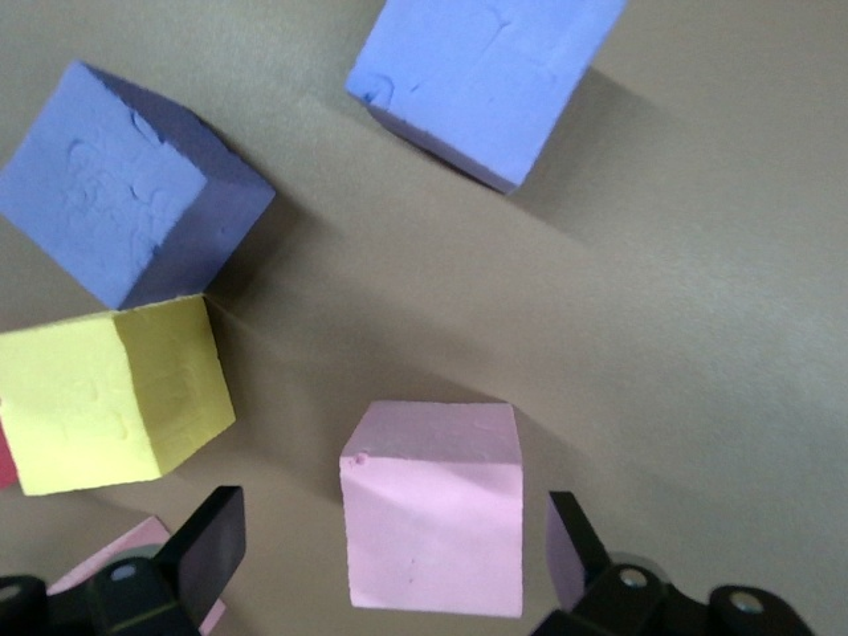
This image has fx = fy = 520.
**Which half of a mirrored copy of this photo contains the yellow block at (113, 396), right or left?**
right

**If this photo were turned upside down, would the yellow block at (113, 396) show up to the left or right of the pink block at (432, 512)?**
right

